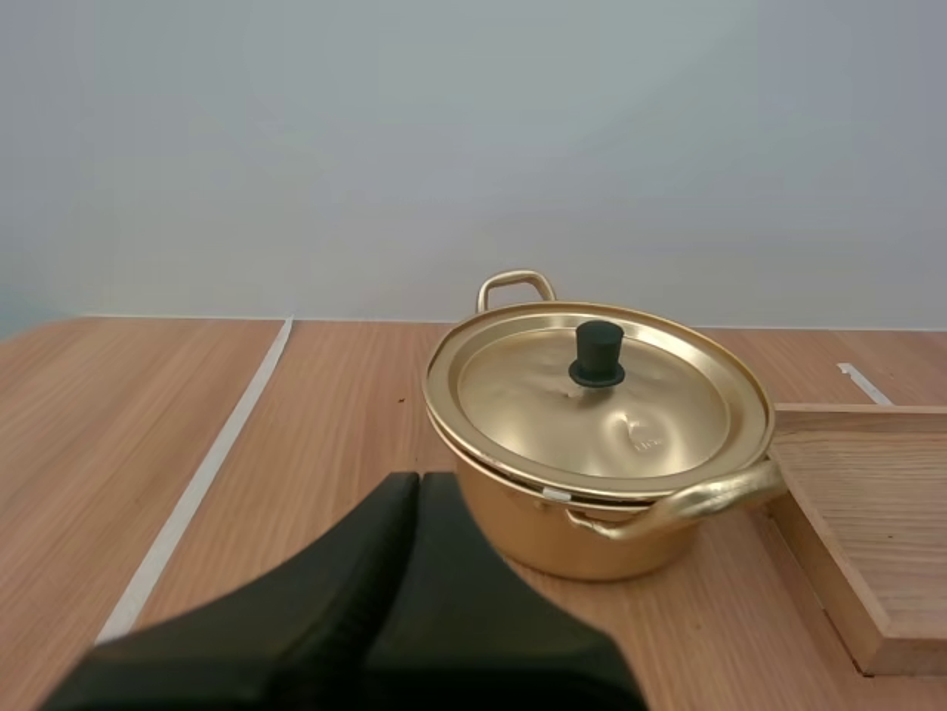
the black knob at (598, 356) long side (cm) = 3.2
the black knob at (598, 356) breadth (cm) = 2.0
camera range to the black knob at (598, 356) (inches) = 10.7
